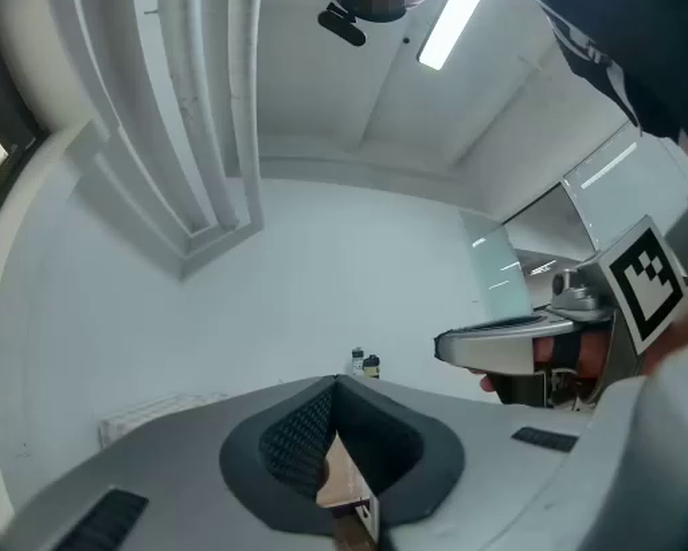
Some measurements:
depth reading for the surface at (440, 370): 1.38 meters.
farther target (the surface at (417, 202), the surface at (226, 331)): The surface at (417, 202).
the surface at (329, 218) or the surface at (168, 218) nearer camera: The surface at (168, 218).
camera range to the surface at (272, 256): 1.34 meters.
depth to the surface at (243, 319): 1.14 meters.
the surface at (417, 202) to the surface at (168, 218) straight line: 2.11 meters.
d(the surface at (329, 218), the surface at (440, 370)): 1.46 meters.
